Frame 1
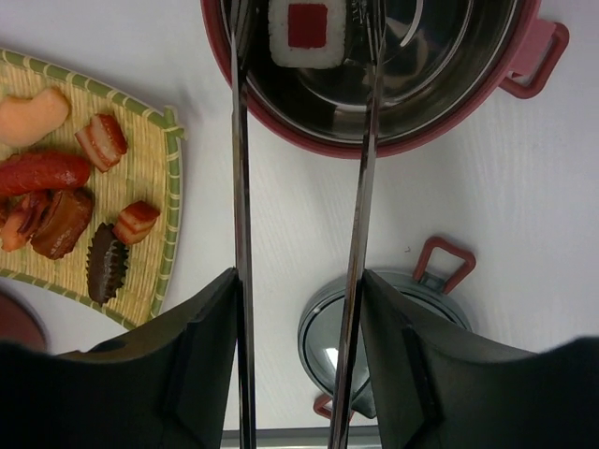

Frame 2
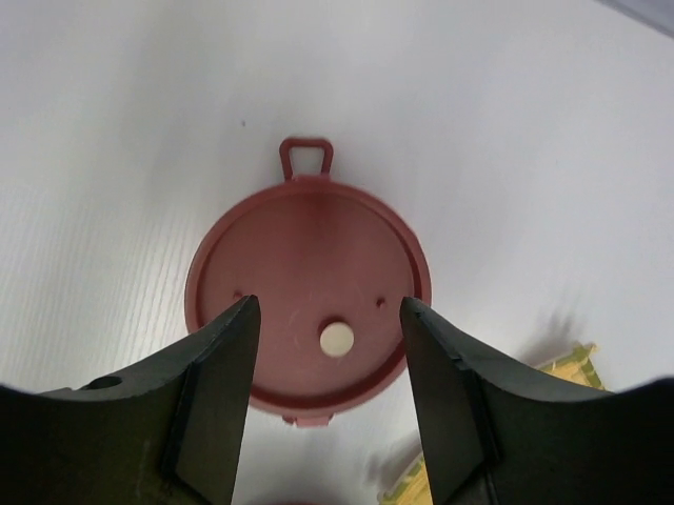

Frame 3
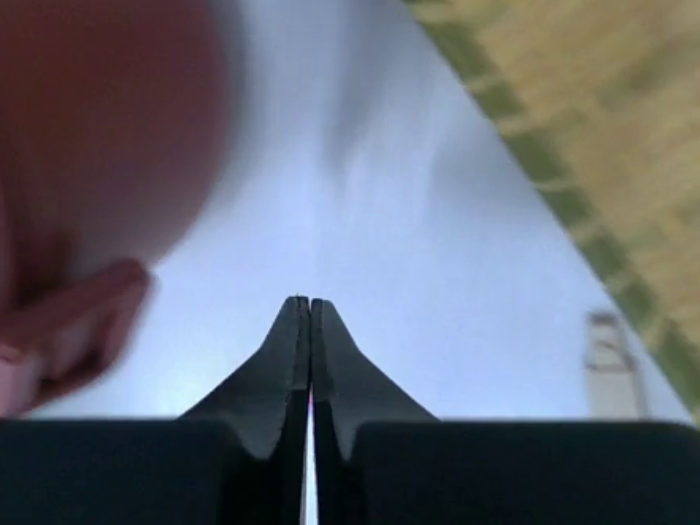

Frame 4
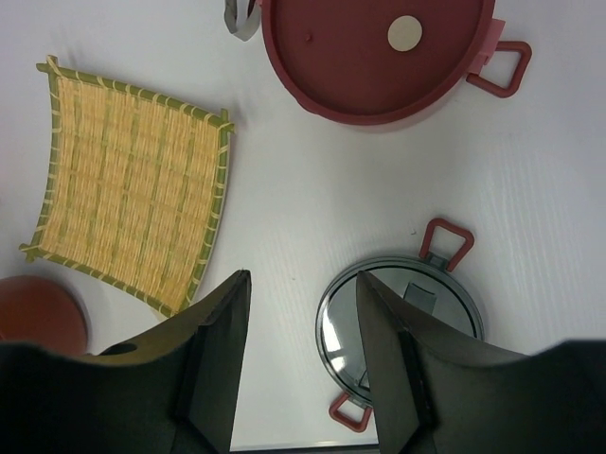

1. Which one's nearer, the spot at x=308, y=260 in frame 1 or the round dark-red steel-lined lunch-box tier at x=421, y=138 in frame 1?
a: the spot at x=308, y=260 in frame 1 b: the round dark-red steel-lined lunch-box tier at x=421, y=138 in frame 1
b: the round dark-red steel-lined lunch-box tier at x=421, y=138 in frame 1
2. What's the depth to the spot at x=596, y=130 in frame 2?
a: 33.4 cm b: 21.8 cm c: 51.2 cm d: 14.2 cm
a: 33.4 cm
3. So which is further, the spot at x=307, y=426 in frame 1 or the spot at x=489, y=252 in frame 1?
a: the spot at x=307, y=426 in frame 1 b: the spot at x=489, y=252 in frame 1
a: the spot at x=307, y=426 in frame 1
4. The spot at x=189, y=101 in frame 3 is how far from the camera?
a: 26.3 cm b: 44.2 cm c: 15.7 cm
c: 15.7 cm
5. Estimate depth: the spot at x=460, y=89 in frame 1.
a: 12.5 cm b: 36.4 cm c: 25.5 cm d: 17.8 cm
d: 17.8 cm
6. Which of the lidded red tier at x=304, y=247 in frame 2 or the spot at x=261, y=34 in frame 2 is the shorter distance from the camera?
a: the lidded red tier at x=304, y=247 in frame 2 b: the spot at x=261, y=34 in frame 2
a: the lidded red tier at x=304, y=247 in frame 2
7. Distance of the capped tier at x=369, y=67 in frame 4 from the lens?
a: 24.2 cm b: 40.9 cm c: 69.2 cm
a: 24.2 cm
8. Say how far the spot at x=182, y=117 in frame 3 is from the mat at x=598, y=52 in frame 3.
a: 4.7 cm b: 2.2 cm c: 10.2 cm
c: 10.2 cm
